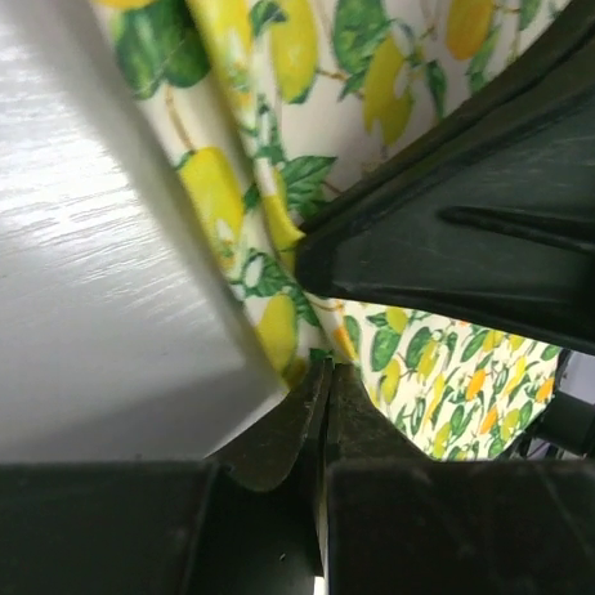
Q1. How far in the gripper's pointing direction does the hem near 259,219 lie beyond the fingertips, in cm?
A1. 0.6 cm.

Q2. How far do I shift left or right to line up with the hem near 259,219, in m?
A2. Left by 0.015 m.

